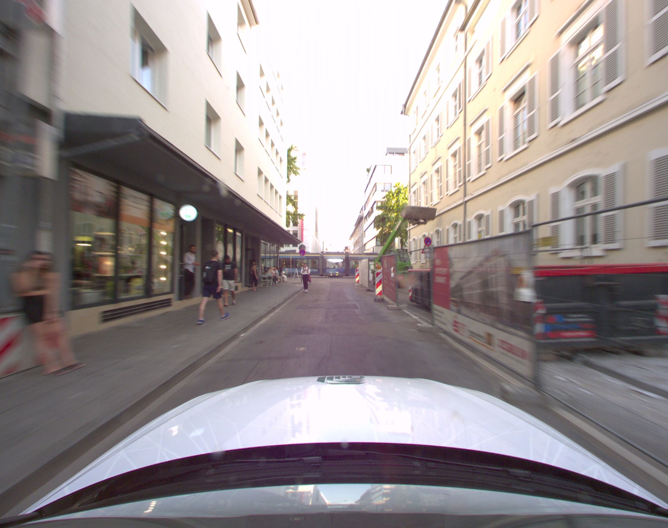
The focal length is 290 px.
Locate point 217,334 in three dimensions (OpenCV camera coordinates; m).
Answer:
(-2.44, 1.46, 6.10)

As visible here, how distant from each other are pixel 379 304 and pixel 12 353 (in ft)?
33.0

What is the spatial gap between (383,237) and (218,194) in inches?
1474

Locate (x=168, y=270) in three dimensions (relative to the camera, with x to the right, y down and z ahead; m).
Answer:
(-5.69, 0.20, 10.07)

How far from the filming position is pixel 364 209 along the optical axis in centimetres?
6897

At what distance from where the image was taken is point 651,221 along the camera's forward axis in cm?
617

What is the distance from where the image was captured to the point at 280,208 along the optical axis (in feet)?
82.5

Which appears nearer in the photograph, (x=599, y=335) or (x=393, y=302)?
(x=599, y=335)

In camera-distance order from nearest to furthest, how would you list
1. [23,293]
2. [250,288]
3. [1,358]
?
1. [1,358]
2. [23,293]
3. [250,288]

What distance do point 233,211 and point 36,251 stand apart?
336 inches

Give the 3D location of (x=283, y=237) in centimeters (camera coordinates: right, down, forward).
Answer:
(-393, -203, 2297)

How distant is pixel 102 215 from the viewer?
6.08 meters

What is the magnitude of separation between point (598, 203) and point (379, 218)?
35.8m

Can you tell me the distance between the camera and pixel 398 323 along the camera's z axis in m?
7.75

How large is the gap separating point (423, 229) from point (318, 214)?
183 ft

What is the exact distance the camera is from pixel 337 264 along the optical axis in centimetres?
3925

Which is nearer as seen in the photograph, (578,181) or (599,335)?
(599,335)

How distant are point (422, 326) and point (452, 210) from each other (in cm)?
1217

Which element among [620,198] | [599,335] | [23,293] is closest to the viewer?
[23,293]

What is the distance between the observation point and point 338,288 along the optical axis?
64.2 feet

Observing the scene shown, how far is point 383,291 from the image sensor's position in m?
13.3

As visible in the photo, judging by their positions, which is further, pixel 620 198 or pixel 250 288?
pixel 250 288

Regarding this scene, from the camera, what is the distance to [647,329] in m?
4.73
